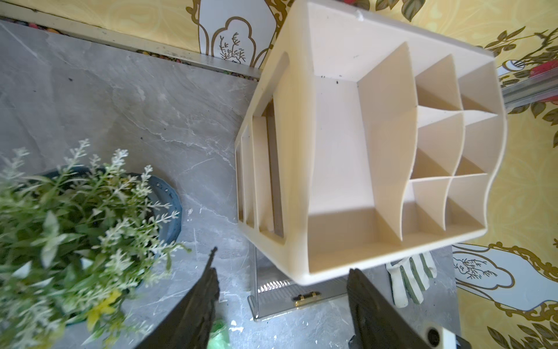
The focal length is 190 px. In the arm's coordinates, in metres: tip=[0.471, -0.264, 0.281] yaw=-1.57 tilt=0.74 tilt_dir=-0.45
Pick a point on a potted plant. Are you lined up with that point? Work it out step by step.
Potted plant: pixel (82, 221)
Where the gripper would land, going straight down: (224, 227)
Gap right in the image: about -0.128 m
Gap up in the image: about 0.023 m
Image right, in the arm's axes = (cos(yaw), sin(yaw)) = (cos(-1.57), sin(-1.57)) = (0.001, -1.000)
Image up, in the arm's axes = (-sin(yaw), cos(yaw)) = (1.000, 0.001)
Move = gap right * image right + gap up * image up = -0.128 * (0.001, -1.000) + 0.023 * (1.000, 0.001) = (0.023, 0.128) m
New position = tip + move = (0.471, -0.264) + (0.023, 0.128) = (0.494, -0.136) m
Distance to move = sqrt(0.023^2 + 0.128^2) = 0.130 m
Lined up (within 0.02 m)? 0.130 >= 0.02, so no
